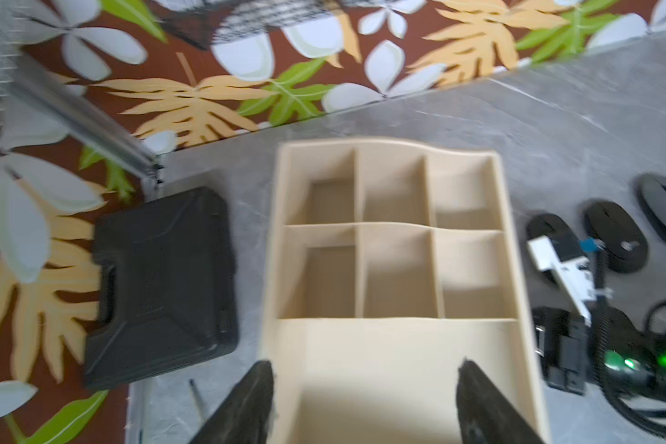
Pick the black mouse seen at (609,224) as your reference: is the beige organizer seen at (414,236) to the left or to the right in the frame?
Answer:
left
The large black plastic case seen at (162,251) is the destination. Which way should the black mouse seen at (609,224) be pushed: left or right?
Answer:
left
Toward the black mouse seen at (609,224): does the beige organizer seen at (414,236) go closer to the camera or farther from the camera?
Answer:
farther
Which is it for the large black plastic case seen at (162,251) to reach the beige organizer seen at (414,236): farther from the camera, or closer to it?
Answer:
closer
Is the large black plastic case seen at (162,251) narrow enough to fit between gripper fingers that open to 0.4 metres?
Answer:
Yes.
